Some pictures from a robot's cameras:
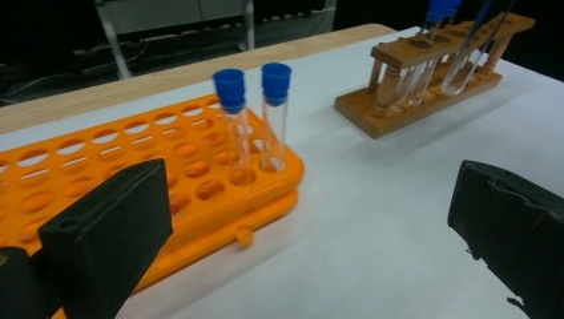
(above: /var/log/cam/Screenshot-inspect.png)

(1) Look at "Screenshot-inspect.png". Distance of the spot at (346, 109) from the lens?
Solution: Approximately 32.0 centimeters
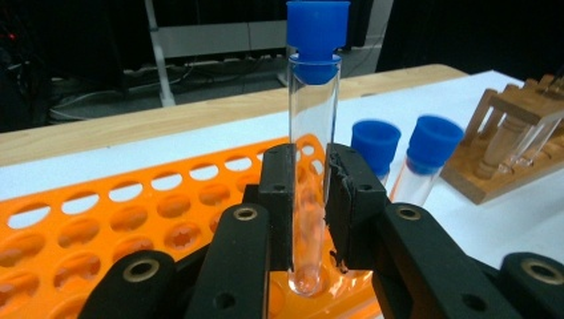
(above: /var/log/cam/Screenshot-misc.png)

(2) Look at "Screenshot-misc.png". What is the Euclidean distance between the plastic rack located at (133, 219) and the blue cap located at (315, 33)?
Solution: Approximately 13.8 centimeters
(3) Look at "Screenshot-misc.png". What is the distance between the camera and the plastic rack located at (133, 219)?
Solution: Approximately 15.2 centimeters
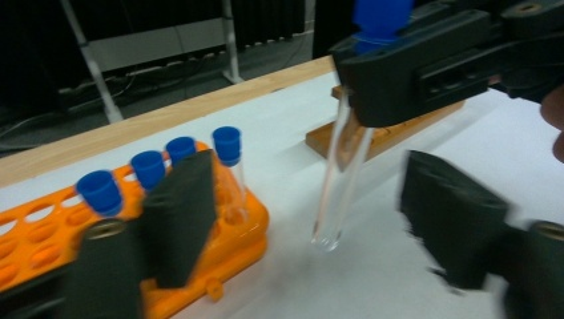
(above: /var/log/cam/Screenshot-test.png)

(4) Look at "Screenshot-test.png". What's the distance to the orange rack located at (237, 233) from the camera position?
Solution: Approximately 19.4 centimeters
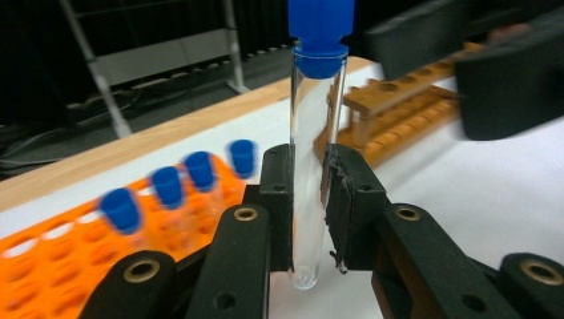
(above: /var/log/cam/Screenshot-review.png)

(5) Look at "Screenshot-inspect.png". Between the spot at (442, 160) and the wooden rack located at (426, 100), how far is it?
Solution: Approximately 8.7 centimeters
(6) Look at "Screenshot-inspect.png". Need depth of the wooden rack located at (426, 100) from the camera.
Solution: Approximately 33.2 centimeters
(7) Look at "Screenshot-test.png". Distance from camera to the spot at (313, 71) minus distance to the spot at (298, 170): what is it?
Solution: Approximately 25.2 centimeters
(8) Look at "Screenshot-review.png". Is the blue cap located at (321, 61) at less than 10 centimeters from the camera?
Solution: Yes
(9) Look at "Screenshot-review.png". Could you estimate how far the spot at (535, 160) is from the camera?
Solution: Approximately 31.8 centimeters
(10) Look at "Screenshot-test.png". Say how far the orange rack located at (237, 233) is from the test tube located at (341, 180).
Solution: Approximately 9.9 centimeters
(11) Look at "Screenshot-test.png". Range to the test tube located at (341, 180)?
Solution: Approximately 12.1 centimeters
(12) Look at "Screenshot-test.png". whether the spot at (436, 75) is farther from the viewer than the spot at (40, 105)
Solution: No
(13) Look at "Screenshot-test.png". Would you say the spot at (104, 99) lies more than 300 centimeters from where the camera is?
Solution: No
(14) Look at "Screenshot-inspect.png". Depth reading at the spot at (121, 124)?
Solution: Approximately 22.4 centimeters
